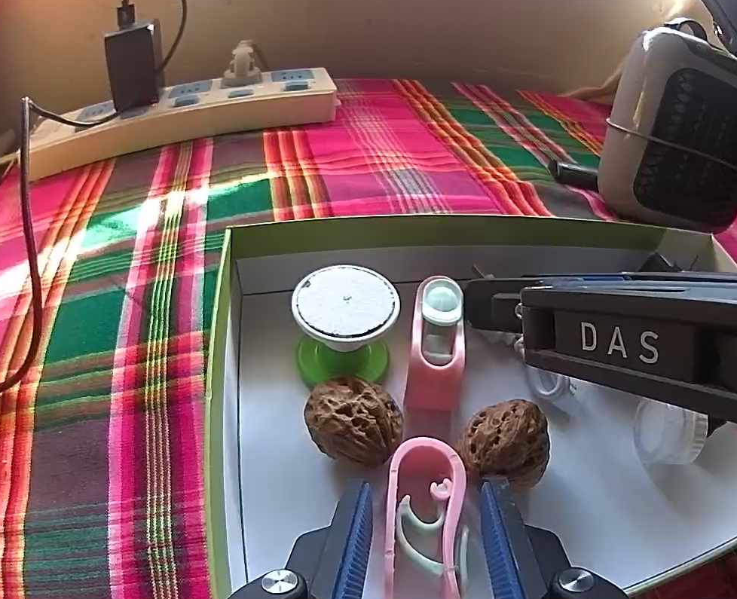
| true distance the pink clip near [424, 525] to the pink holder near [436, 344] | 2.4 inches |
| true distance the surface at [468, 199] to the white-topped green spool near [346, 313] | 5.9 inches |
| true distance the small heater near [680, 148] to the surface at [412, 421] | 8.9 inches |
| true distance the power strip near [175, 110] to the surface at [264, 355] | 9.1 inches |
